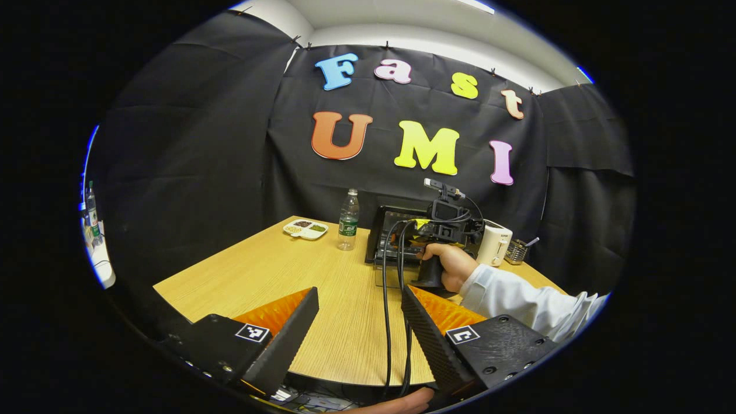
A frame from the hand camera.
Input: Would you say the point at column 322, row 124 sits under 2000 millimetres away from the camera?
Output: yes
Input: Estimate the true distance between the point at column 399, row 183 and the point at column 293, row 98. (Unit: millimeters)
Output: 776 millimetres
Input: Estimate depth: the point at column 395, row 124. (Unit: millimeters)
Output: 869 millimetres
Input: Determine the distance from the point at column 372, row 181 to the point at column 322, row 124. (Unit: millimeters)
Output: 424 millimetres
